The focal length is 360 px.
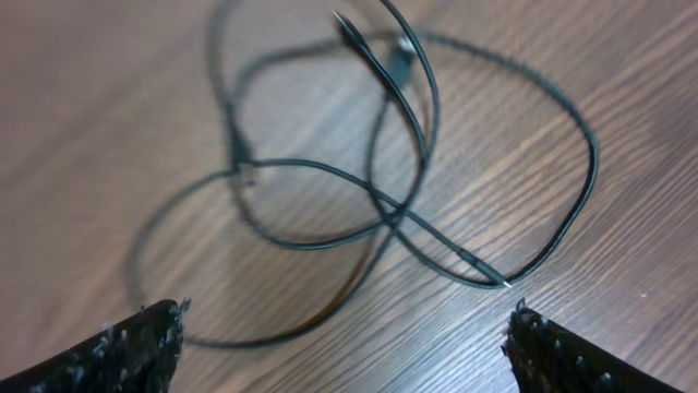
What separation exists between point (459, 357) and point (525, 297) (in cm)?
6.4

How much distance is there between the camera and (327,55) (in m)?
0.252

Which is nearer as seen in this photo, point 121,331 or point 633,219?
point 121,331

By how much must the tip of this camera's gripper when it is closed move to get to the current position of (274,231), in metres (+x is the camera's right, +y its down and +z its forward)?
(-0.053, -0.009, 0.156)

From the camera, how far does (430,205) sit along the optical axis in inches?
9.94

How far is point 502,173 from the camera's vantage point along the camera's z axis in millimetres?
253

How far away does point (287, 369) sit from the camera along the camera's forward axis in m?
0.251

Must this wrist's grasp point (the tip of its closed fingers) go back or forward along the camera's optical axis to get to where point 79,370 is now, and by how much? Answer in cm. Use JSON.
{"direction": "back", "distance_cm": 3.5}

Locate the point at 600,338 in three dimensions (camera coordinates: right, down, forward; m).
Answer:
(0.182, 0.103, 0.254)

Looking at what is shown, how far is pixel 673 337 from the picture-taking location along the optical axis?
255 millimetres

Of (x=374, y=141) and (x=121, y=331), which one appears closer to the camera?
(x=121, y=331)

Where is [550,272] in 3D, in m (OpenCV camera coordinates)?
(0.144, 0.054, 0.254)

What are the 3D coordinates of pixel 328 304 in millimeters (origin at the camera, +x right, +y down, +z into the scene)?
(-15, 76, 252)

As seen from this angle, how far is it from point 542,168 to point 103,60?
32.4 centimetres

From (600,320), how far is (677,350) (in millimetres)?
60

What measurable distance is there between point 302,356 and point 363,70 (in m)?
0.208

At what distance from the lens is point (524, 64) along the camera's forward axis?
0.253 m

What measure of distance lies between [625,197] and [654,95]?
77 millimetres

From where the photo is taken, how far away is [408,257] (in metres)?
0.252

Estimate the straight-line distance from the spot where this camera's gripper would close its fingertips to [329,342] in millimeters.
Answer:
172

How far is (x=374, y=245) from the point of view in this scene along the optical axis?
252mm

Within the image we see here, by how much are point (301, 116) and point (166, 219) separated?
12.1 centimetres

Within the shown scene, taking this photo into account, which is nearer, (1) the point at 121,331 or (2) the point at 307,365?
(1) the point at 121,331

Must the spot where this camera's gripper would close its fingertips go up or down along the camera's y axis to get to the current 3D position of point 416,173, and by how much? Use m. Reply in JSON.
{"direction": "up", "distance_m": 0.051}

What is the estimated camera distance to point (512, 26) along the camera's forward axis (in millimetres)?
253
